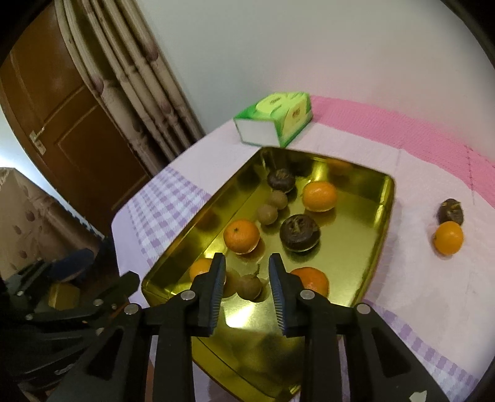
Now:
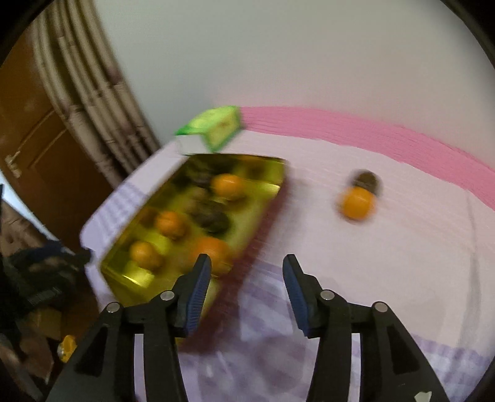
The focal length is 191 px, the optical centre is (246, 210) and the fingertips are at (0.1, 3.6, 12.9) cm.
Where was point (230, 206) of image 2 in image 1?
[315, 219]
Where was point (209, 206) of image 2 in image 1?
[300, 221]
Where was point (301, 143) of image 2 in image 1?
[383, 150]
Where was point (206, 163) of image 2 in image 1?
[284, 160]
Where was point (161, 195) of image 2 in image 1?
[224, 194]
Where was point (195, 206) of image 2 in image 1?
[273, 214]
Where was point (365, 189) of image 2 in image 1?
[457, 224]
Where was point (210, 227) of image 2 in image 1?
[298, 247]
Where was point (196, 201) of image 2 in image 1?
[275, 208]
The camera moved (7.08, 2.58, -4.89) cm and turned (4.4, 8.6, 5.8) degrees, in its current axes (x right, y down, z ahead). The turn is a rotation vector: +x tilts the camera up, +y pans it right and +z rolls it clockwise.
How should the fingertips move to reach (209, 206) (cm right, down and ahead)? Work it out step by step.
Same point in image 1: (300, 221)
Lens distortion: small
Without the rotation = (300, 221) rotated by (-4.4, -8.6, -5.8) degrees = (272, 231)
Disparity in x = 272 − 209 = 63 px
Pixels from centre = 272 − 246 = 26 px
Depth = (focal length × move right − pixels from centre × move ahead) / disparity = (191 × 7.08 − 26 × (-4.89)) / 63 = (1352.28 − (-127.14)) / 63 = 1479.42 / 63 = 23.5 cm
Right of the camera = (x − centre x) × depth / focal length = (209 − 246) × 23.5 / 191 = -4.6 cm
Down from the camera = (y − centre y) × depth / focal length = (206 − 210) × 23.5 / 191 = -0.5 cm
From the fingertips = (right, down, depth) − fingertips = (-4.6, -0.5, 23.5) − (0.1, 3.6, 12.9) = (-4.7, -4.1, 10.6) cm
Would the fingertips close on that exact spot? no
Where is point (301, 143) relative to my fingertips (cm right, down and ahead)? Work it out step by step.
Same point in image 1: (383, 150)
Lens distortion: too large to triangulate
Depth by eye ≈ 31.9 cm
Right of the camera ≈ 9.9 cm
Down from the camera ≈ -12.0 cm
From the fingertips = (right, down, depth) − fingertips = (9.9, -12.0, 31.9) − (0.1, 3.6, 12.9) = (9.8, -15.6, 19.0) cm
Would the fingertips close on that exact spot? no
